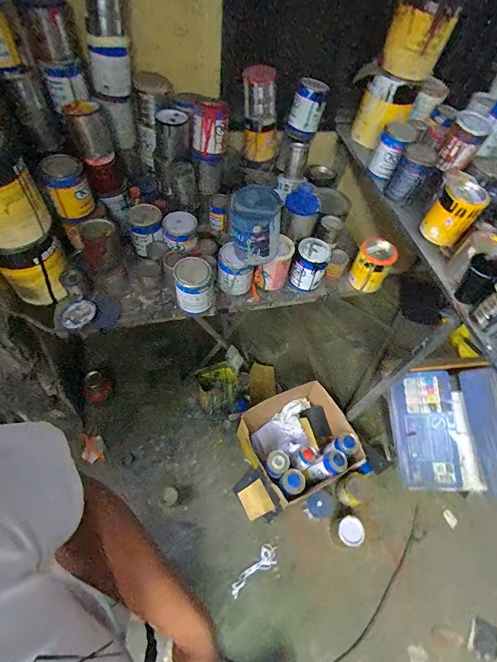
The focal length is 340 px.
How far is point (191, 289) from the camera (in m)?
0.91
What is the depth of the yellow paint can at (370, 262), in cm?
107.9
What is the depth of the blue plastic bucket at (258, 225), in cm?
88.3
